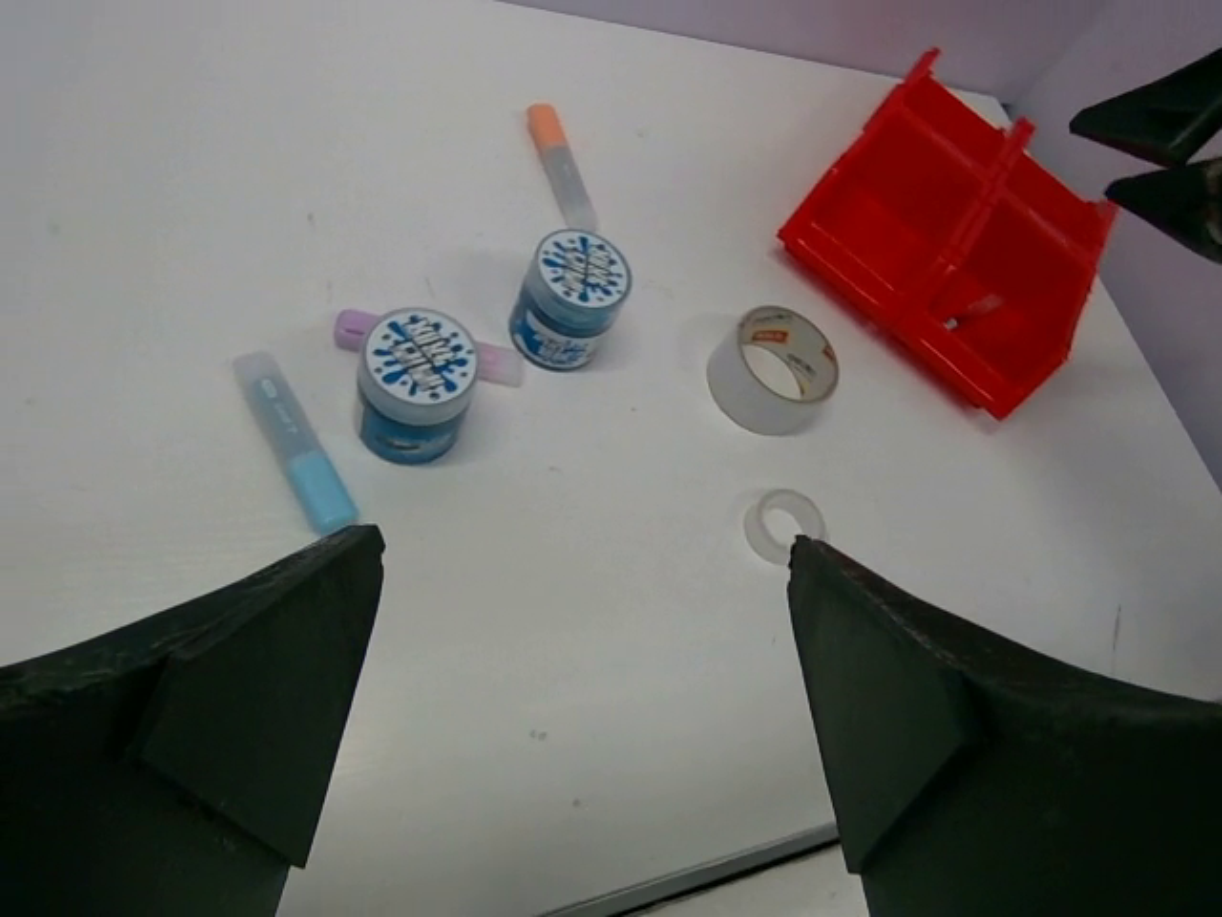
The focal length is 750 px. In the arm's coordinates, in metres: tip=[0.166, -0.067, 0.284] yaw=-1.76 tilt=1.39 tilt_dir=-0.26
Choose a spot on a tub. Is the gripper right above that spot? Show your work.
Tub: at (417, 383)
Going straight down, the gripper lands at: (404, 738)
Gap right in the picture ≈ -0.025 m
Gap up in the picture ≈ 0.166 m
Picture right, in the arm's axes = (cos(yaw), sin(yaw)) = (cos(-1.76), sin(-1.76)) = (-0.188, -0.982)
Picture up, in the arm's axes = (-sin(yaw), cos(yaw)) = (0.982, -0.188)
Move = gap right × picture right + gap up × picture up = -0.025 × (-0.188, -0.982) + 0.166 × (0.982, -0.188) = (0.168, -0.007) m
Goal = tip + move = (0.166, -0.067) + (0.168, -0.007) = (0.334, -0.074) m
Distance to move = √(0.168² + (-0.007)²) = 0.168 m
Lined up (within 0.02 m)? 0.168 ≥ 0.02, so no
